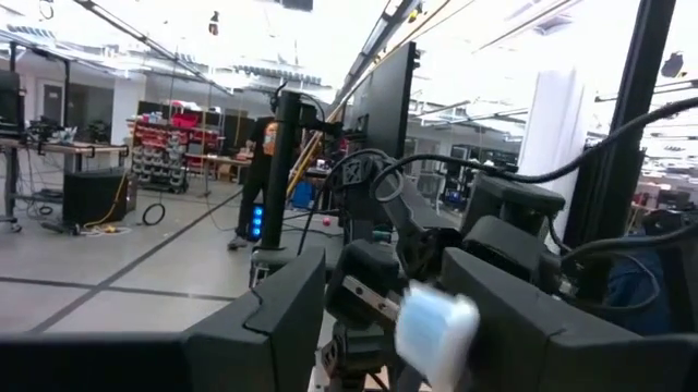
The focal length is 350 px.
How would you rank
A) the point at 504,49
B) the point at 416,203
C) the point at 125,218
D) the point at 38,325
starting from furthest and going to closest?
the point at 504,49 > the point at 125,218 > the point at 38,325 > the point at 416,203

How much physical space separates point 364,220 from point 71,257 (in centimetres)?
337.9

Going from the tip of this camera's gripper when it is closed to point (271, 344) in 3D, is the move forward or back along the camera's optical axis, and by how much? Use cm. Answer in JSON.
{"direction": "back", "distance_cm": 5.1}

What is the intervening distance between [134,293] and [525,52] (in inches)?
195.24

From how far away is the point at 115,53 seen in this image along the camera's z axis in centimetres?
498.0

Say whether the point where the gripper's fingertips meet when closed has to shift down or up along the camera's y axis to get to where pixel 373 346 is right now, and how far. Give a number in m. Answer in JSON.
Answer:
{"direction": "down", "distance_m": 0.200}

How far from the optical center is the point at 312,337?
88 mm

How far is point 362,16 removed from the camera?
4.175 meters

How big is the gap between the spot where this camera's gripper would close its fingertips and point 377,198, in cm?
37.3

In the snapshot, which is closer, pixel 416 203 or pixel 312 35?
pixel 416 203

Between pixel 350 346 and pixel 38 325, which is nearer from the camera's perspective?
pixel 350 346

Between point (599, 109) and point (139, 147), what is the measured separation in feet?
19.571

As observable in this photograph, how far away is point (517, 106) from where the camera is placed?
4773 mm

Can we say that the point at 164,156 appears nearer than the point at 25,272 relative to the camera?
No

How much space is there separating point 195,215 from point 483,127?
164.98 inches

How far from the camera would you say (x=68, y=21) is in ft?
15.296

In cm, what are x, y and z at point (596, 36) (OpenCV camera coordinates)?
(251.6, -168.1, 360.2)

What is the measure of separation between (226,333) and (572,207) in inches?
25.73

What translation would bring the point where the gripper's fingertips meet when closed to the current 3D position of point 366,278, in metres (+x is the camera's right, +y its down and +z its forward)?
(0.001, 0.040, 0.153)

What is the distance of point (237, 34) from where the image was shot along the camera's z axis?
490.5cm

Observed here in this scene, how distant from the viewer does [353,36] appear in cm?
456.1

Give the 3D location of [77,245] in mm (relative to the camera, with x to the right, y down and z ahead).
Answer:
(-2492, 422, 3174)

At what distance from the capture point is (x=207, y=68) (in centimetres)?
516.9

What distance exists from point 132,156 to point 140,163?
6.09 inches

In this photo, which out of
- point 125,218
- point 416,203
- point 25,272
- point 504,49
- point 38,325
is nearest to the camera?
point 416,203

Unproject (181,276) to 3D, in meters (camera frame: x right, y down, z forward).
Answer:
(-1.419, 0.640, 2.922)

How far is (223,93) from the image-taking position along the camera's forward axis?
17.715ft
